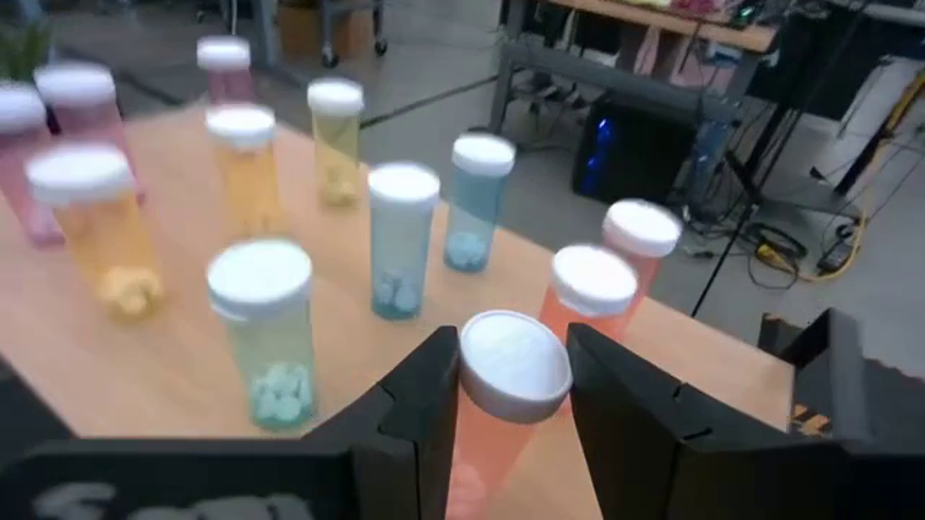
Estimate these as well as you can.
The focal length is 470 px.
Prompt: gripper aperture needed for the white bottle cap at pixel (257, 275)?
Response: To grasp the white bottle cap at pixel (257, 275), the gripper must open about 2.7cm.

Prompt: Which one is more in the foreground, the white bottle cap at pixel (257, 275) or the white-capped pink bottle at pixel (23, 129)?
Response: Of the white bottle cap at pixel (257, 275) and the white-capped pink bottle at pixel (23, 129), the camera is closer to the white bottle cap.

